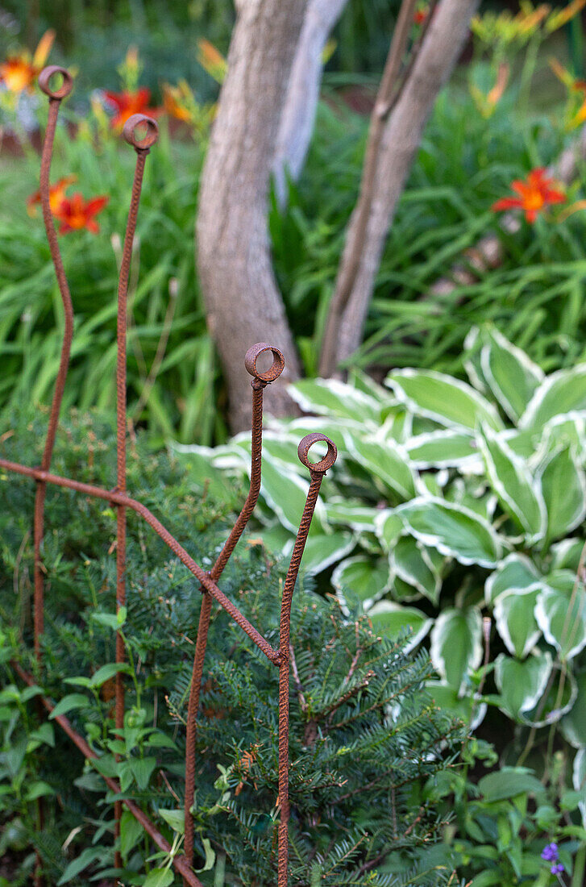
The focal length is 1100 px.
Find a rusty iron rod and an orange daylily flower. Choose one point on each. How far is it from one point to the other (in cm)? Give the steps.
Rusty iron rod: pixel (222, 562), depth ≈ 97.5 cm
Orange daylily flower: pixel (532, 195), depth ≈ 175.5 cm
Difference in the image plane ≈ 67.0 cm
Depth difference = 175.5 - 97.5 = 78.0 cm
Straight-line distance = sqrt(difference in the image plane^2 + depth difference^2) = sqrt(67.0^2 + 78.0^2) = 102.8 cm
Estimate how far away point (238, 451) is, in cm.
159.4
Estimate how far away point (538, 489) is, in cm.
144.2
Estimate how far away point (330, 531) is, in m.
1.50
